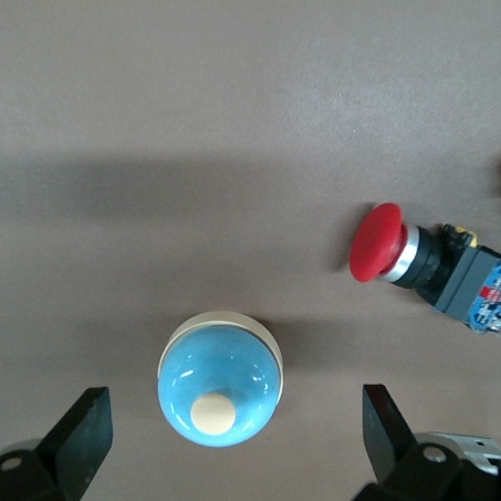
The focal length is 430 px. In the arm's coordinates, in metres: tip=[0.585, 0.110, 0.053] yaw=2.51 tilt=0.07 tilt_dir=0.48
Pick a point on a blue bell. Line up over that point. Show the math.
Blue bell: pixel (219, 378)
Spot straight below the gripper: (242, 358)
Gap right in the image ≈ -0.010 m
Gap up in the image ≈ -0.007 m
Image right, in the arm's axes = (cos(yaw), sin(yaw)) = (cos(2.51), sin(2.51)) = (-0.807, 0.590)
Image up, in the arm's axes = (-sin(yaw), cos(yaw)) = (-0.590, -0.807)
Move = gap right * image right + gap up * image up = -0.010 * (-0.807, 0.590) + (-0.007) * (-0.590, -0.807) = (0.012, 0.000) m
Target = tip + move = (0.585, 0.110) + (0.012, 0.000) = (0.597, 0.110) m
Length of the move = sqrt(0.012^2 + 0.000^2) = 0.012 m
Lined up before moving (within 0.02 m)? 0.012 < 0.02, so yes
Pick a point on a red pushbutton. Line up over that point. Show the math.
Red pushbutton: pixel (438, 270)
Spot straight below the gripper: (242, 358)
Gap right in the image ≈ 0.088 m
Gap up in the image ≈ 0.039 m
Image right, in the arm's axes = (cos(yaw), sin(yaw)) = (cos(2.51), sin(2.51)) = (-0.807, 0.590)
Image up, in the arm's axes = (-sin(yaw), cos(yaw)) = (-0.590, -0.807)
Move = gap right * image right + gap up * image up = 0.088 * (-0.807, 0.590) + 0.039 * (-0.590, -0.807) = (-0.094, 0.020) m
Target = tip + move = (0.585, 0.110) + (-0.094, 0.020) = (0.491, 0.130) m
Length of the move = sqrt((-0.094)^2 + 0.020^2) = 0.096 m
Lined up before moving (within 0.02 m)? 0.096 >= 0.02, so no
